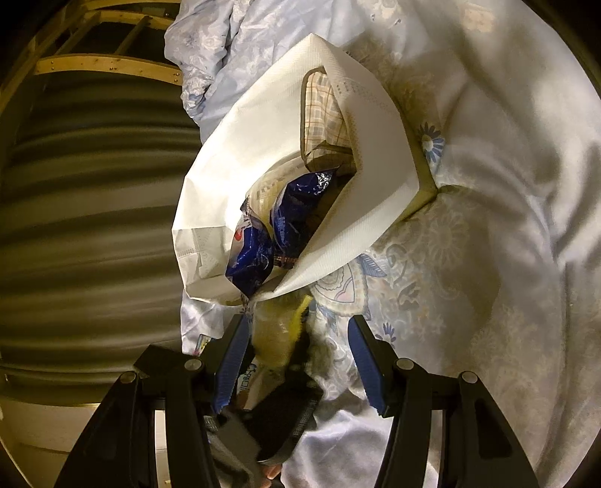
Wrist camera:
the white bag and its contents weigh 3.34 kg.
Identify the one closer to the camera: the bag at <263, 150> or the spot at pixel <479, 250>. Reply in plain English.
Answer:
The spot at pixel <479, 250>, by the look of it.
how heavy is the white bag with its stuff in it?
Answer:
it weighs 3.34 kg with its contents.
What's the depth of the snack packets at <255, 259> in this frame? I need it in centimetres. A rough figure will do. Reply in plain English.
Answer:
About 15 centimeters.
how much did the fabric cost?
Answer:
i can't tell what the fabric cost from a photo.
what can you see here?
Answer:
there's a white bag with shiny blue packets and a checked item in it, a yellowish packet, shiny floral fabric, a dark curtain or similar folded cloth, and the gripper's jaws.
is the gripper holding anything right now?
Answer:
nothing, the jaws look open
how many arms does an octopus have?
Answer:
an octopus has eight arms.
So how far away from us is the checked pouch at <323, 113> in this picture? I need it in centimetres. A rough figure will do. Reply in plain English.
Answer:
The camera is 12 centimeters from the checked pouch at <323, 113>.
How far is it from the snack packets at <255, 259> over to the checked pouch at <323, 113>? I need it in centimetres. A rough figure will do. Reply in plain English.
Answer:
About 10 centimeters, straight-line.
